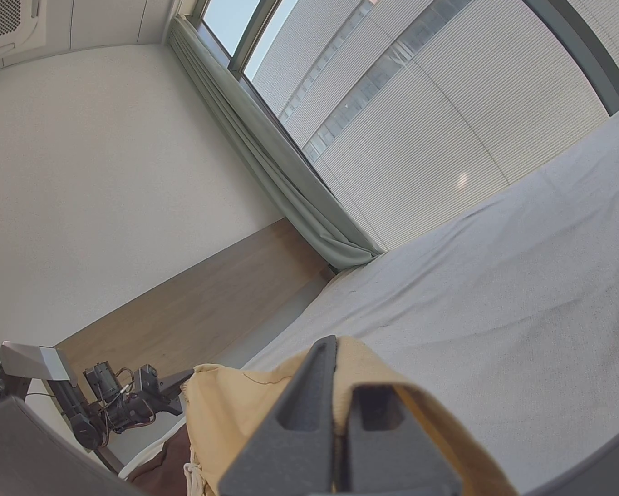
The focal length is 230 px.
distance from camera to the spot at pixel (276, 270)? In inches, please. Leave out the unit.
49.7
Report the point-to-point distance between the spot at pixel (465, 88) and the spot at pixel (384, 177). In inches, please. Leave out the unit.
22.2
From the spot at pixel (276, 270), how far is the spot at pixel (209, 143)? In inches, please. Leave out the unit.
37.5
